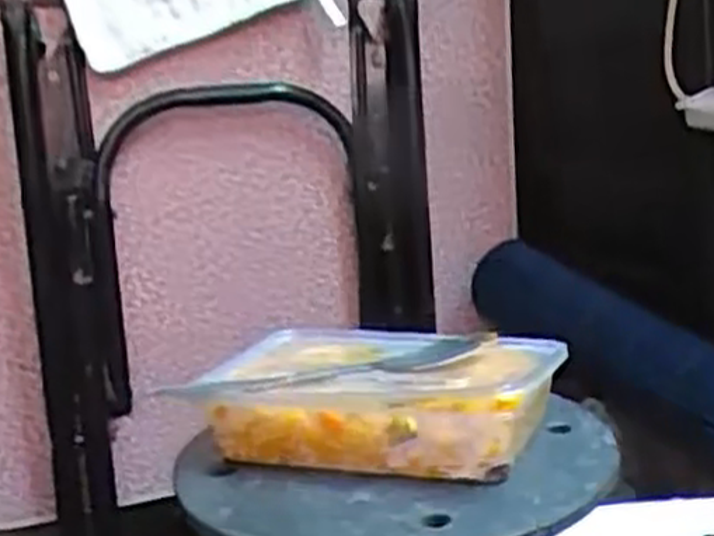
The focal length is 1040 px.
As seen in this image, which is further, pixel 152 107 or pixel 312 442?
pixel 152 107

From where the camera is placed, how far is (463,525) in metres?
0.433

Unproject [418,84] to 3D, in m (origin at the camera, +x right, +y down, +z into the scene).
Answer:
(0.063, -0.183, 1.051)

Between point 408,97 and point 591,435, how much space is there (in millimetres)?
593

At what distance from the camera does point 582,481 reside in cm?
46.5

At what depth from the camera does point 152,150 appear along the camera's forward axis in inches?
37.74

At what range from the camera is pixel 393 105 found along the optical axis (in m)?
1.042

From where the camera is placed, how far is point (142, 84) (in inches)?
36.49

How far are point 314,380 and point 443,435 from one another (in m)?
0.076

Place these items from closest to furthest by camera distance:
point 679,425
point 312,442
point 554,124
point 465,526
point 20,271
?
point 465,526
point 312,442
point 679,425
point 20,271
point 554,124

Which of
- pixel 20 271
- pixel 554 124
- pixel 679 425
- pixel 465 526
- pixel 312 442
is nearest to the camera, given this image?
pixel 465 526

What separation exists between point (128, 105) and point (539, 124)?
0.405m

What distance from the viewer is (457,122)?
42.11 inches

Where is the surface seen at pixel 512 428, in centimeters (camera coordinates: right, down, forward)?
(6.9, 7.1, 45.5)

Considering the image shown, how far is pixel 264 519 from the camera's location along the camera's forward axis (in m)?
0.452

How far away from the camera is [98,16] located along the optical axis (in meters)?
0.907

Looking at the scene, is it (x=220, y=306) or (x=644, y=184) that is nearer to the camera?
(x=644, y=184)

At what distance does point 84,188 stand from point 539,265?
42.2cm

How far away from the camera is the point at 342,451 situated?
1.601ft

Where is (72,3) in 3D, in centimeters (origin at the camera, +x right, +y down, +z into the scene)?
(-23.2, -21.7, 89.9)

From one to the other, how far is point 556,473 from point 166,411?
0.627 m

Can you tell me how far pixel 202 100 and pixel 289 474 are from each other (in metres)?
0.530
